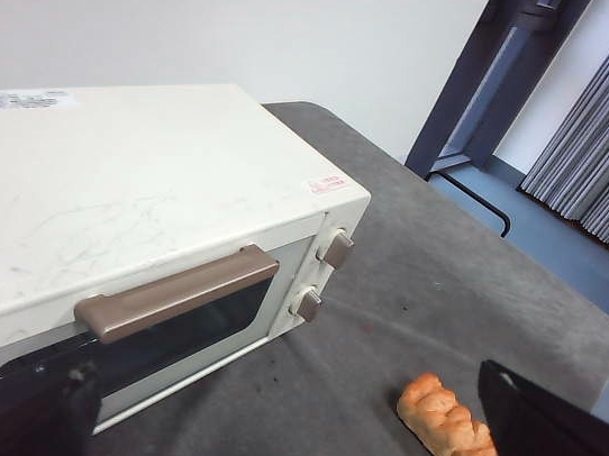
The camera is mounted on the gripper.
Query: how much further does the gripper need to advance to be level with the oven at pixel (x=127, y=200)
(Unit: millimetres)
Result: 220 millimetres
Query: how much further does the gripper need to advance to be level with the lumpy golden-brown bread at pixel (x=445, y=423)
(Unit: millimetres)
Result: 305 millimetres
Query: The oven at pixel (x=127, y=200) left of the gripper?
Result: Yes
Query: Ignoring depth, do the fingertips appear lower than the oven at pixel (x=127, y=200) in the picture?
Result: Yes
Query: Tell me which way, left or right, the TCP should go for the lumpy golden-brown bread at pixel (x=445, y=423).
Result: Right
